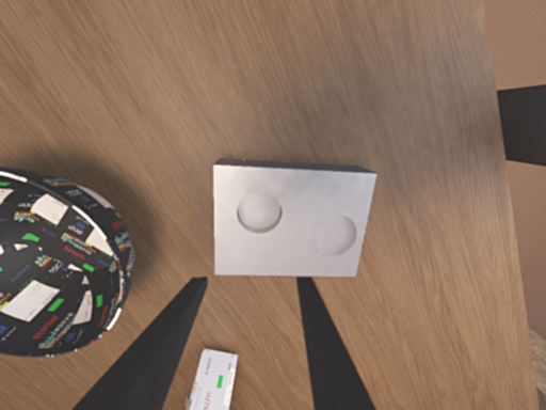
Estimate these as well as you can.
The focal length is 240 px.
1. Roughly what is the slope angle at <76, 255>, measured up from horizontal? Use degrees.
roughly 0°
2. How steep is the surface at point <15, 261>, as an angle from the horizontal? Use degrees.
roughly 55°
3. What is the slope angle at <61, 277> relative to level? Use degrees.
roughly 51°
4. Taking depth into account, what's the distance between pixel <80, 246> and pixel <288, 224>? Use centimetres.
roughly 22 cm
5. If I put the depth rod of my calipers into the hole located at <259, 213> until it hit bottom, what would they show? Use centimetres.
roughly 1 cm
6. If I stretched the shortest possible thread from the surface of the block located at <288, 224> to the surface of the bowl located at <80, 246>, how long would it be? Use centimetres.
roughly 7 cm
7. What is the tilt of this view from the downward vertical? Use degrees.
roughly 20°
